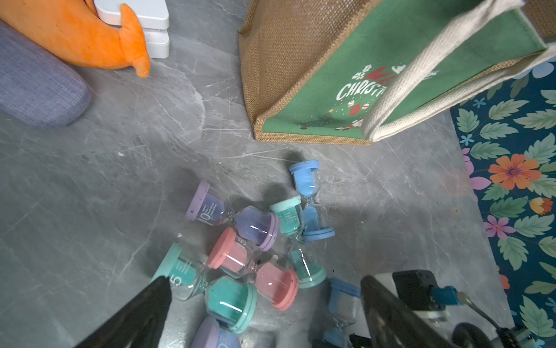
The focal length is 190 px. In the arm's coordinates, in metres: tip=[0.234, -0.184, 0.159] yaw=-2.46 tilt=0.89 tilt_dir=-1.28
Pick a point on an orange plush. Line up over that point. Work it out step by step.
Orange plush: at (62, 24)
Spot straight below the gripper: (219, 265)
Offset right in the image ≈ -0.158 m
Offset up in the image ≈ 0.193 m
Image right, in the arm's axes = (cos(yaw), sin(yaw)) = (cos(-2.46), sin(-2.46)) = (-0.777, -0.630)
Image up, in the arm's axes = (-sin(yaw), cos(yaw)) = (0.630, -0.777)
Move = offset right × image right + offset up × image up = -0.158 × (-0.777, -0.630) + 0.193 × (0.630, -0.777) = (0.244, -0.050) m
New position = tip + move = (0.234, -0.184) + (0.244, -0.050) = (0.478, -0.234) m
Distance to move = √(0.244² + (-0.050)²) = 0.249 m
Already lined up (within 0.02 m)? 0.249 ≥ 0.02, so no
